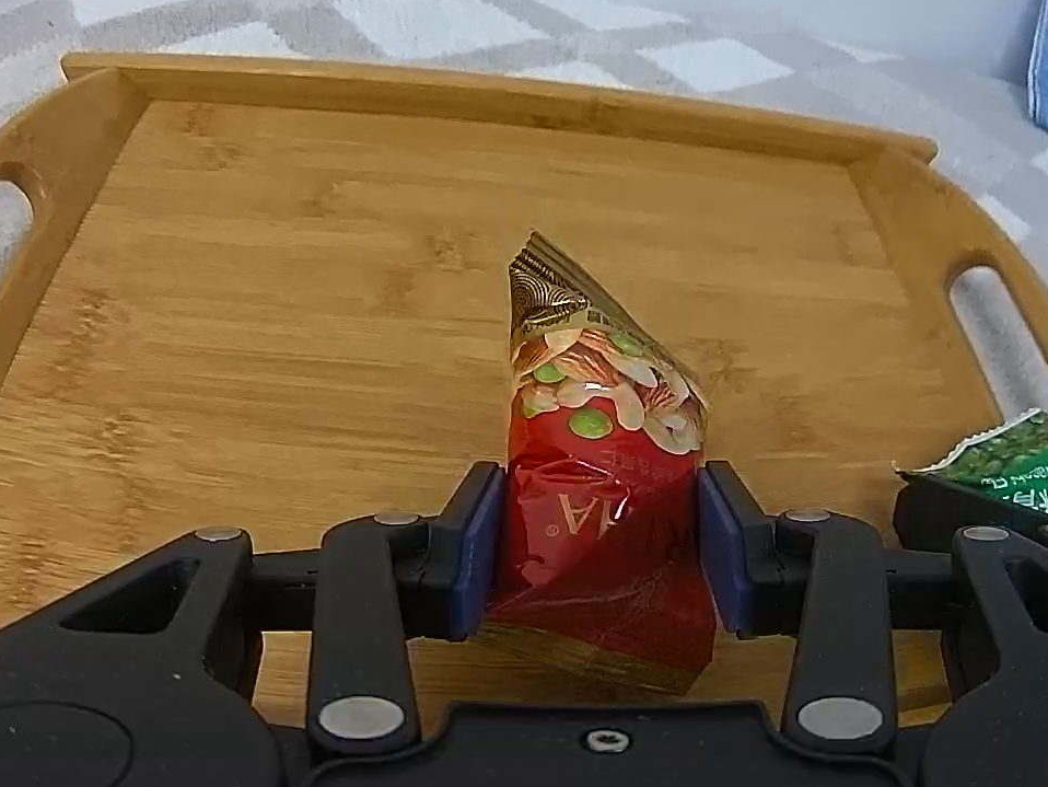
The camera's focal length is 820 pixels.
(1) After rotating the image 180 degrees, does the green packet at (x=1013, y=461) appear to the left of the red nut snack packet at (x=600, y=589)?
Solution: yes
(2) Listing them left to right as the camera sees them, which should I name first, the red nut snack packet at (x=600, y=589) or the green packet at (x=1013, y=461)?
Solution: the red nut snack packet
